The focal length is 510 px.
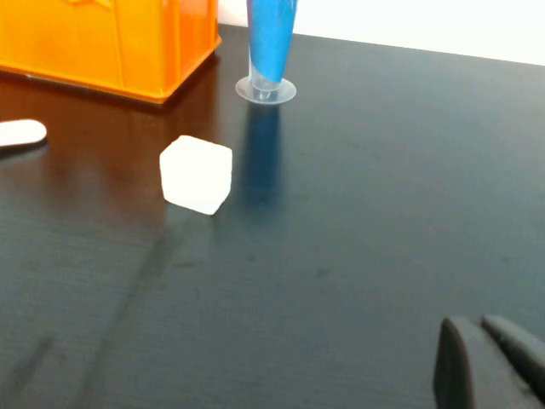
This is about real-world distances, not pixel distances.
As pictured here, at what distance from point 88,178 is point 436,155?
264 mm

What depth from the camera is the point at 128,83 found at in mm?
422

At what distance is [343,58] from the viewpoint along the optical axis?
0.544 meters

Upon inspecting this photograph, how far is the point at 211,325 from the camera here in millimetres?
268

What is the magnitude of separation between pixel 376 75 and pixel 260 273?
0.305 m

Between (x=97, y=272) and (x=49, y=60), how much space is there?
0.745 feet

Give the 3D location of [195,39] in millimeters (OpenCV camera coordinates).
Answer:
(-67, -156, 460)

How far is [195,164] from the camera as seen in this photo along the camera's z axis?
317 millimetres

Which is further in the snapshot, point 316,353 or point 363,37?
point 363,37

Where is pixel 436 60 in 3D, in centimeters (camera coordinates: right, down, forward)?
(18.0, -16.9, 56.6)

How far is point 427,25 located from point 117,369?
0.495 m

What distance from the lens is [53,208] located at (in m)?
0.323

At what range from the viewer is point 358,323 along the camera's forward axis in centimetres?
27.8

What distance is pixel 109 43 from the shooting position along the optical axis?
0.403 meters

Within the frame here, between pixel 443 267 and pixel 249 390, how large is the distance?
0.482 feet

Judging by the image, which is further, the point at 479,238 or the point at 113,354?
the point at 479,238

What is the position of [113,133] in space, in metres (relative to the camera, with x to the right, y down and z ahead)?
(-0.119, -0.062, 0.393)

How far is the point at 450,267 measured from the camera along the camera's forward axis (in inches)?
12.54

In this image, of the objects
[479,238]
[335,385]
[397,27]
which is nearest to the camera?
[335,385]

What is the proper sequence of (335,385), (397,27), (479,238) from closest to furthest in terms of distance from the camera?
(335,385) → (479,238) → (397,27)

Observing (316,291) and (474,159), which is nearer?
(316,291)

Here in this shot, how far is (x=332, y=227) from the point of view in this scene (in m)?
0.336

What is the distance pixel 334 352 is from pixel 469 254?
123 millimetres
